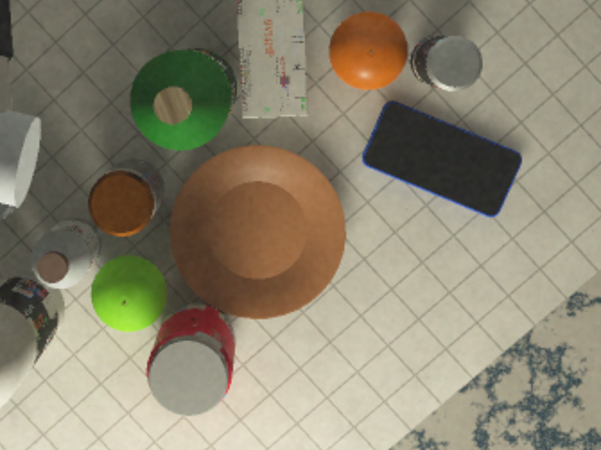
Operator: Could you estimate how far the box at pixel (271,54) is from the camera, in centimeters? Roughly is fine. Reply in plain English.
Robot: The box at pixel (271,54) sits 115 cm from the camera.
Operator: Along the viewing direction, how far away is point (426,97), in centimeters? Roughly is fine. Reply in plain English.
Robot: Measured from the camera, point (426,97) is 123 cm away.
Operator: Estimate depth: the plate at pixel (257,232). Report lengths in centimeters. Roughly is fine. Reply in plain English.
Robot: From the look of it, the plate at pixel (257,232) is 124 cm from the camera.
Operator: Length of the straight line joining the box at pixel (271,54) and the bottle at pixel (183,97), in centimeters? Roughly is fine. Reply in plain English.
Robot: The box at pixel (271,54) and the bottle at pixel (183,97) sit about 25 cm from each other.
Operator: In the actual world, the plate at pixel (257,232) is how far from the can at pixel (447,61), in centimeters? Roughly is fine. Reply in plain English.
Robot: A string stretched from the plate at pixel (257,232) to the can at pixel (447,61) would measure 29 cm.
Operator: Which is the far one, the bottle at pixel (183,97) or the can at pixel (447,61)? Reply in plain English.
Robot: Between the bottle at pixel (183,97) and the can at pixel (447,61), the one lying at greater depth is the can.
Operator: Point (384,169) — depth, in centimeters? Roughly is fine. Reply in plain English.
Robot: The z-distance from the camera to point (384,169) is 123 cm.
